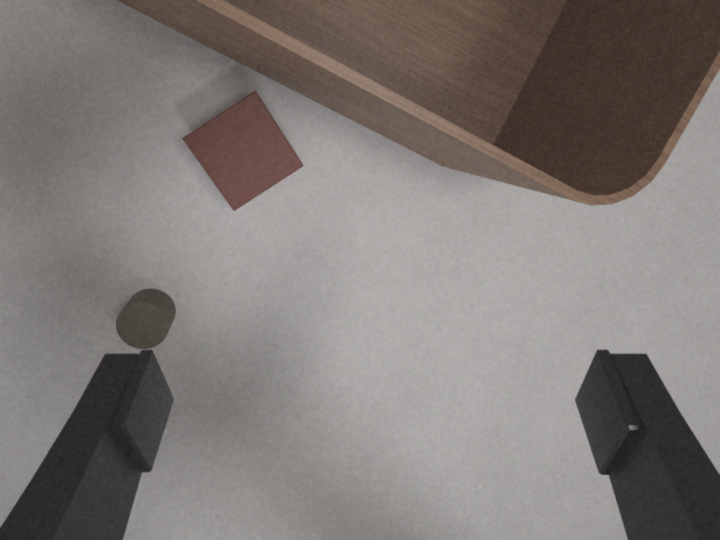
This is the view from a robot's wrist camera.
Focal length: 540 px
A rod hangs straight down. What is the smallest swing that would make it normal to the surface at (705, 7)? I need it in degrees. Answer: 90
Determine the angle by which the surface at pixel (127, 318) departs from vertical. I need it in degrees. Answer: 90
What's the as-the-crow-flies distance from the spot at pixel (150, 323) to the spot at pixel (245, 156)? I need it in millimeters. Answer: 119
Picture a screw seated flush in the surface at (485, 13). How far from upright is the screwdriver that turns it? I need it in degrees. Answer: 0
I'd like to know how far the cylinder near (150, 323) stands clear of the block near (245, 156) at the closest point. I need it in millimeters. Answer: 77
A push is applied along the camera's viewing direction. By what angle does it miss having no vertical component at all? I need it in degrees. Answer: 72
